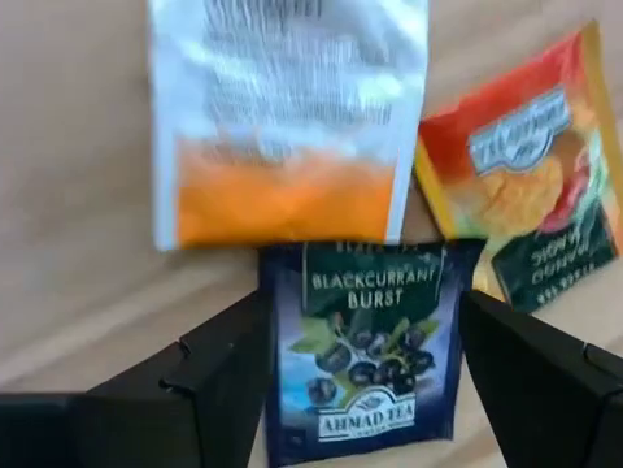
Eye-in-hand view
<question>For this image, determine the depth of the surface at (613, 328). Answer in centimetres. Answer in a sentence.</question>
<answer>Looking through the camera, the surface at (613, 328) is about 15.3 centimetres away.</answer>
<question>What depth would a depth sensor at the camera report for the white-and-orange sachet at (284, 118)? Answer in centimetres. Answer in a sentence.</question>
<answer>In this image, the depth of the white-and-orange sachet at (284, 118) is roughly 10.2 centimetres.</answer>
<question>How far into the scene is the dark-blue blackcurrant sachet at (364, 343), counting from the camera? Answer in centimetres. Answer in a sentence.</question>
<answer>The estimated depth of the dark-blue blackcurrant sachet at (364, 343) from the camera is 12.5 centimetres.</answer>
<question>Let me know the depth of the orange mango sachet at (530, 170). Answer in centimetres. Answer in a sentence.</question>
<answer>Along the camera's viewing axis, the orange mango sachet at (530, 170) is 12.1 centimetres out.</answer>
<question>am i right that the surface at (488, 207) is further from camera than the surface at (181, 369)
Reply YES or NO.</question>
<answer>YES.</answer>
